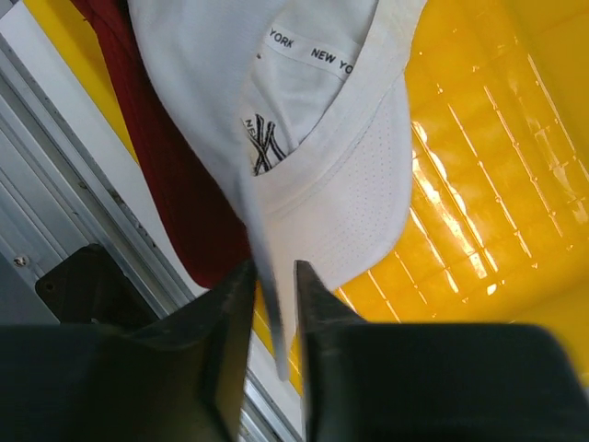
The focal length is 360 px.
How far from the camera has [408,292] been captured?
26.7 cm

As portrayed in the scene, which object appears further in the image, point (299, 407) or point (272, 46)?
point (272, 46)

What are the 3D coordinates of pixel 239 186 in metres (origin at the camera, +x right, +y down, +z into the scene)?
(-0.014, -0.011, 0.108)

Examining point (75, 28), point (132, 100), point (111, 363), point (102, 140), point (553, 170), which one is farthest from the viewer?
point (102, 140)

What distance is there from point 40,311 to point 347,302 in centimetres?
25.6

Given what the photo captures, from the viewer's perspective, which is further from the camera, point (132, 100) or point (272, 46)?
point (272, 46)

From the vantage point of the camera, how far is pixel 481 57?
225 millimetres

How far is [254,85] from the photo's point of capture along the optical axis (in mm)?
201

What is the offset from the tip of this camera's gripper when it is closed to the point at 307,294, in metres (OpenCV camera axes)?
(0.011, 0.003, -0.049)

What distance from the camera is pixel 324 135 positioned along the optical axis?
216 millimetres

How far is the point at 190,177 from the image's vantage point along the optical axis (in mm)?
148

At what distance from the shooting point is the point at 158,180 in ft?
0.44

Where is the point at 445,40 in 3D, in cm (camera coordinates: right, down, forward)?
(10.0, -11.6, 22.5)

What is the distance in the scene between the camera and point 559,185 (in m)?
0.24

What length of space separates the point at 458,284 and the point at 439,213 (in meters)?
0.06

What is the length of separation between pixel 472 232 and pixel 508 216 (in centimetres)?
2.6

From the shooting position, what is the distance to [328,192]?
22.4 centimetres

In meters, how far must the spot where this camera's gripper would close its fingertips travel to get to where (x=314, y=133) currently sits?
0.10

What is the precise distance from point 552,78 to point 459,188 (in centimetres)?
8.2

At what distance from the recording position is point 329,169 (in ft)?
0.72

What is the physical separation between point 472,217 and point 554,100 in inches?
3.40

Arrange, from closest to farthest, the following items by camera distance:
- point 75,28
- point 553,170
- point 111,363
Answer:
1. point 111,363
2. point 75,28
3. point 553,170

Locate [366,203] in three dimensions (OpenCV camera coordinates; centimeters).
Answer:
(5.3, -1.4, 24.0)

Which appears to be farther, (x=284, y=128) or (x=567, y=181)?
(x=567, y=181)

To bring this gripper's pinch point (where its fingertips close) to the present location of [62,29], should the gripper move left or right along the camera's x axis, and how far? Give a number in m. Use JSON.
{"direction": "left", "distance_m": 0.113}

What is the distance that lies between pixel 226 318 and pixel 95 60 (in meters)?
0.18

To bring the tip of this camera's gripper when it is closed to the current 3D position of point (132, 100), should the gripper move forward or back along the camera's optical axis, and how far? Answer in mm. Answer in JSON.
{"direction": "back", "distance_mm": 26}
